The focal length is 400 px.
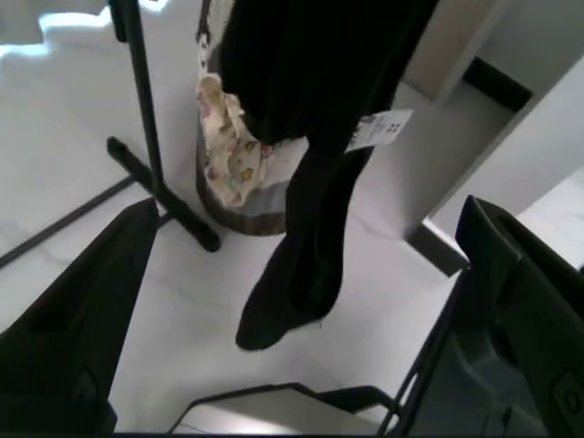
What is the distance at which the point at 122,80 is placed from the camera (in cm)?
115.1

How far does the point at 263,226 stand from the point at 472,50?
902mm

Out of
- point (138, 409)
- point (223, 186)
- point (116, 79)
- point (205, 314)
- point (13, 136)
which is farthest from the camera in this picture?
point (116, 79)

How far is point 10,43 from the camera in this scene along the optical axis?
1.09 meters

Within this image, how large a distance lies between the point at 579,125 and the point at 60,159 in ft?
3.57

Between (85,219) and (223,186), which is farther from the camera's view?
(85,219)

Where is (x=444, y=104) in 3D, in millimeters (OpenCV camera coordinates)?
(535, -404, 1410)

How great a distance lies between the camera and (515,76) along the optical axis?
1.36 metres

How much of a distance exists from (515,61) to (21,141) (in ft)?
4.95

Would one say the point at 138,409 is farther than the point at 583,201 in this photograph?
No

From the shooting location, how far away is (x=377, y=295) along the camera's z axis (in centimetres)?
96.6

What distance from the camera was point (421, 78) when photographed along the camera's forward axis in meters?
1.39

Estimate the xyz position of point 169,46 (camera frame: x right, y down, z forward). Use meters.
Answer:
(-0.397, -0.559, 1.270)

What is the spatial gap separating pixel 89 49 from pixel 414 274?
1.15 meters

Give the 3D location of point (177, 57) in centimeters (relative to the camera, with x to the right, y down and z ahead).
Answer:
(-36.7, -51.5, 125.1)

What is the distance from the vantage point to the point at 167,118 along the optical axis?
3.664ft

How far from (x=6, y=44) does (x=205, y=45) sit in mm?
862

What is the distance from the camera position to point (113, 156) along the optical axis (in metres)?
0.99

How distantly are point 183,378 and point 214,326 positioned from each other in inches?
4.78

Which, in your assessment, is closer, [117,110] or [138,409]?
[138,409]

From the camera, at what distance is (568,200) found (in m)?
1.26

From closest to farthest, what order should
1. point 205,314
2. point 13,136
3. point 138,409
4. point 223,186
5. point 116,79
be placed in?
1. point 223,186
2. point 138,409
3. point 205,314
4. point 13,136
5. point 116,79

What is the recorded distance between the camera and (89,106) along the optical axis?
1.07 m
